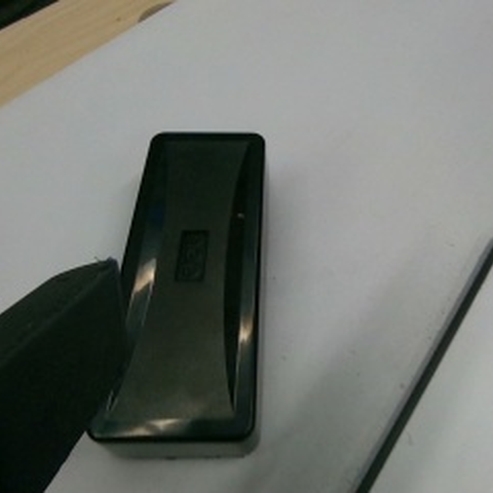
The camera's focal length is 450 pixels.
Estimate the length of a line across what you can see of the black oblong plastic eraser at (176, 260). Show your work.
Actual span: about 12.4 cm
Edge pixels: (170, 455), (181, 135)
Span in the image = sqrt((181 - 170)^2 + (455 - 135)^2) = 320 px
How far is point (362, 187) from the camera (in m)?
0.21
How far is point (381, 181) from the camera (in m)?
0.22
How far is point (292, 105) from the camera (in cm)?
24.5
